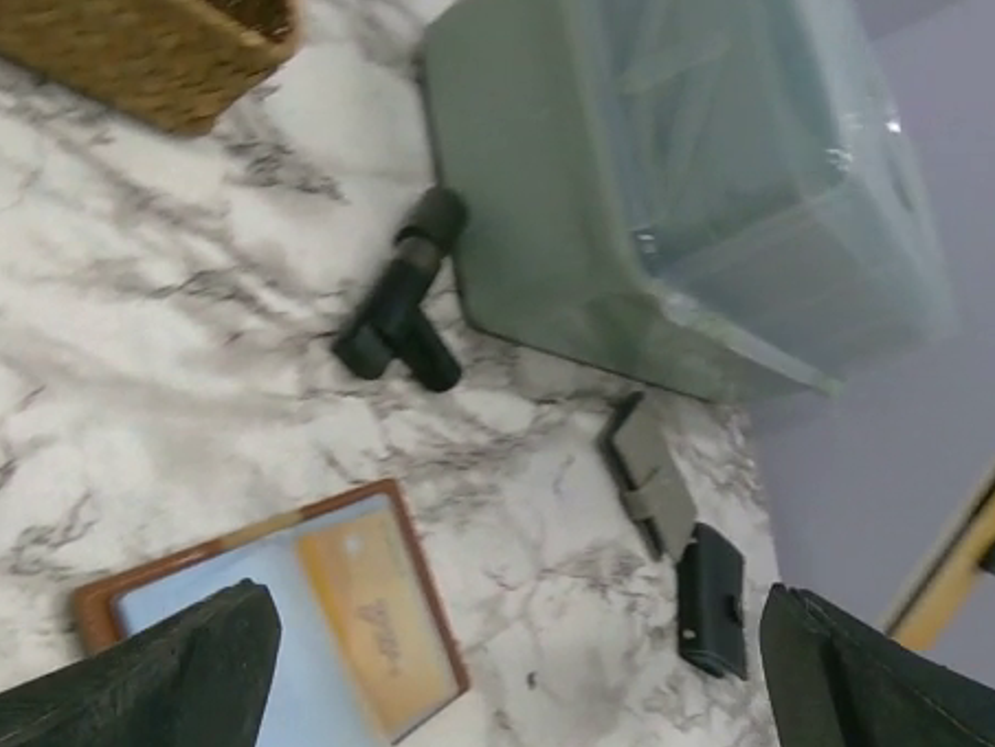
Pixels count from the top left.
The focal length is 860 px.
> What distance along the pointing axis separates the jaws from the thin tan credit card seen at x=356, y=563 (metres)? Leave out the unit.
0.124
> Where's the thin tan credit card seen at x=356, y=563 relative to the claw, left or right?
left
